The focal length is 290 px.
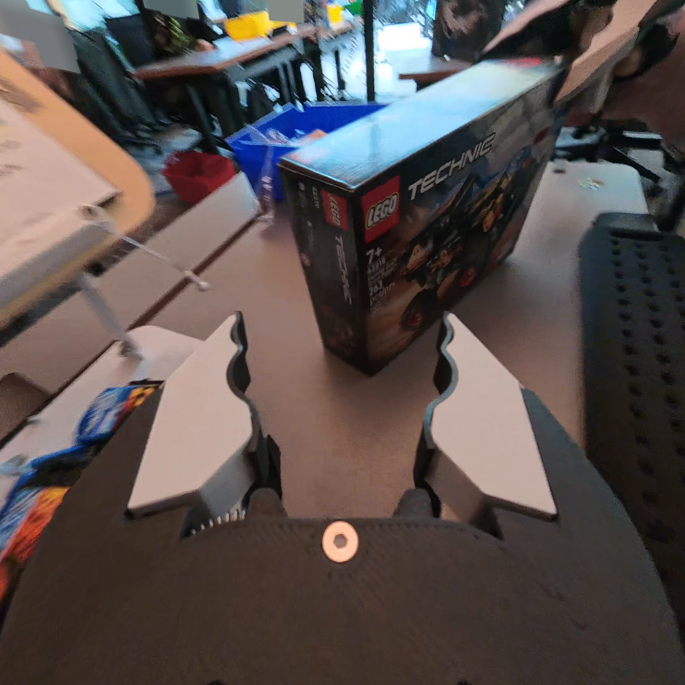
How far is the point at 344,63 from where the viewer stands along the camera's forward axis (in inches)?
127.83

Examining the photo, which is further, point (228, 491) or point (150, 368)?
point (150, 368)

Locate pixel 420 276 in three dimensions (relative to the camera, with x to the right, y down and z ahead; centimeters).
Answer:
(6.6, -5.6, 24.5)

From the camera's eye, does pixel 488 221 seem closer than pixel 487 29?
Yes

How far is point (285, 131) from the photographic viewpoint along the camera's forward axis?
62.0 centimetres

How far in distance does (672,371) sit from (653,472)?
0.10m

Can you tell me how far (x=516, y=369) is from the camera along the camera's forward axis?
11.09 inches

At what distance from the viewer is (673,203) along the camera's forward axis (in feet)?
1.32

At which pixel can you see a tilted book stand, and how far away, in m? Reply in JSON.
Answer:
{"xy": [107, 151], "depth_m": 0.240}

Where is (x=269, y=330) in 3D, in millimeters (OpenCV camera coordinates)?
(-90, -15, 355)

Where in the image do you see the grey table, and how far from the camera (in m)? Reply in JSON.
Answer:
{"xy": [333, 426], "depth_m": 0.269}

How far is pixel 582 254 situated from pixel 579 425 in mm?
239

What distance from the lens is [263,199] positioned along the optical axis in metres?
0.50

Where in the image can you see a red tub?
[198,174]

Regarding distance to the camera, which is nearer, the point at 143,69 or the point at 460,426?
the point at 460,426

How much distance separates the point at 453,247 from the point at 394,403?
0.499 feet

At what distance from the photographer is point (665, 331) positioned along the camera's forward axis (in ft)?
0.86

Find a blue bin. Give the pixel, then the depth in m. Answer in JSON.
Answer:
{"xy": [294, 125], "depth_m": 0.633}

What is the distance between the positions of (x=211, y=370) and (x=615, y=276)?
420 mm

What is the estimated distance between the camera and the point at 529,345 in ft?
0.97

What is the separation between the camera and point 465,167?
0.663ft
